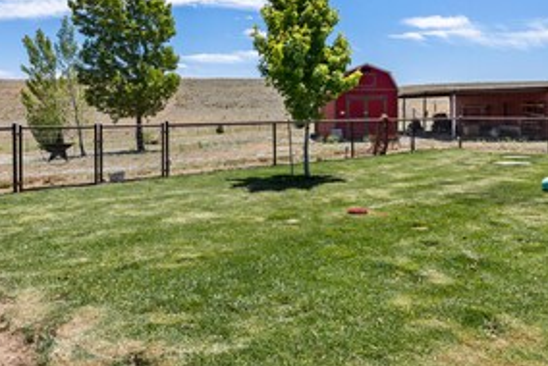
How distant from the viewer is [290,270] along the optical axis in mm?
5861

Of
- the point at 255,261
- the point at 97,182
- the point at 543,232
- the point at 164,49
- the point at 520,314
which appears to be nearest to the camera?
the point at 520,314

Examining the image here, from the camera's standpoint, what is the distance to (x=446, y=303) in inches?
193

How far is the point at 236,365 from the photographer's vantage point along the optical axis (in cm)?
377

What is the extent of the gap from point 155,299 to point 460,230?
4.64m

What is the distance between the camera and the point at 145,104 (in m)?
30.0

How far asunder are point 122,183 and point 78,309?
884cm

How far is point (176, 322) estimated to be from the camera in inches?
178

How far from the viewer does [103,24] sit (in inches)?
1119

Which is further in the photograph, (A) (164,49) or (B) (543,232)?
(A) (164,49)

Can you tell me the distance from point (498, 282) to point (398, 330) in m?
1.73

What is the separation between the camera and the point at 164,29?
2950 cm

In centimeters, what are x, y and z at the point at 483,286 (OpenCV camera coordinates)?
(205, 98, 537)

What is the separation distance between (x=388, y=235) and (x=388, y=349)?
3492mm

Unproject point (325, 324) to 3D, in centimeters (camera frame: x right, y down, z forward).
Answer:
(41, 111, 443)

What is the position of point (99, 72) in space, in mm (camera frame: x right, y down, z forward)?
(-9901, -6377, 28824)

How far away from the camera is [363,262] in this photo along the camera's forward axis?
6152 millimetres

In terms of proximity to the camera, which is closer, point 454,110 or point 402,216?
point 402,216

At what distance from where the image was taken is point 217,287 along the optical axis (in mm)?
5326

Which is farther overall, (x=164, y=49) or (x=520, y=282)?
(x=164, y=49)

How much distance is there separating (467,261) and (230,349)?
11.1 feet

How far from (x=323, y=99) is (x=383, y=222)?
526 cm

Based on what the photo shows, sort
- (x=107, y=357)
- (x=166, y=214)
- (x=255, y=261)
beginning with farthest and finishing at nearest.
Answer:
(x=166, y=214) > (x=255, y=261) > (x=107, y=357)
